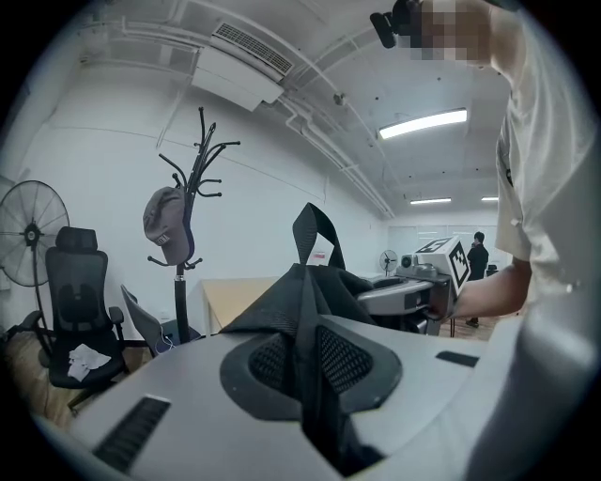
Is pixel <184, 318> in excess of 0.24 meters from the lens? Yes or no?
Yes.
Which of pixel <269, 195> and pixel <301, 177> is the camera farther from?
pixel <301, 177>
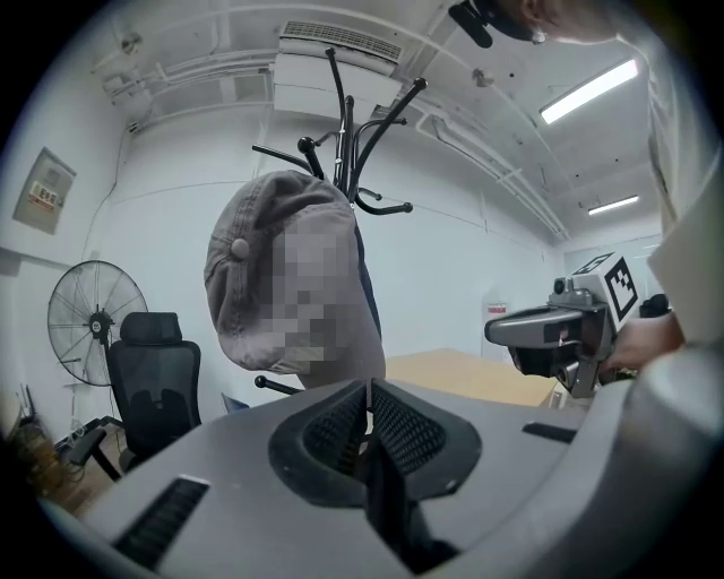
Is pixel <467, 253> in excess of 1 meter from the lens? Yes or no?
Yes.
Which of pixel <497, 378> and pixel <488, 302> is the camera farther from?
pixel <488, 302>
